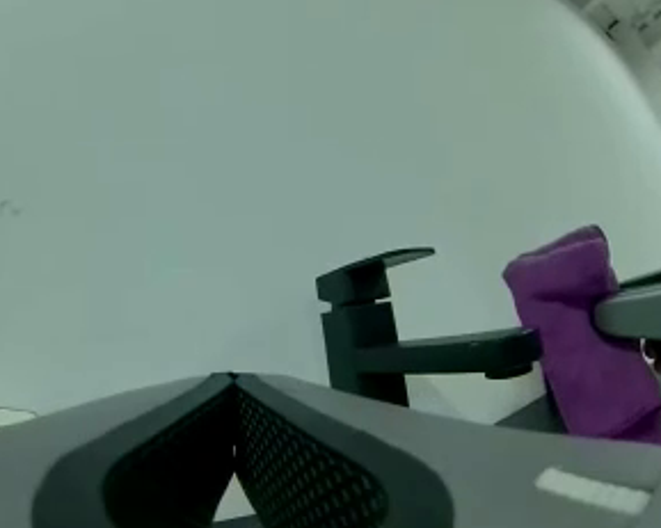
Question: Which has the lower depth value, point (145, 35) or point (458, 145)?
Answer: The closer one is point (145, 35).

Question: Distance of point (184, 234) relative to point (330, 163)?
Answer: Estimated: 18.0 centimetres.

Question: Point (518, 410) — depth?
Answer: Estimated at 42.3 centimetres.

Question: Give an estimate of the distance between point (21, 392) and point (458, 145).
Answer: roughly 58.7 centimetres

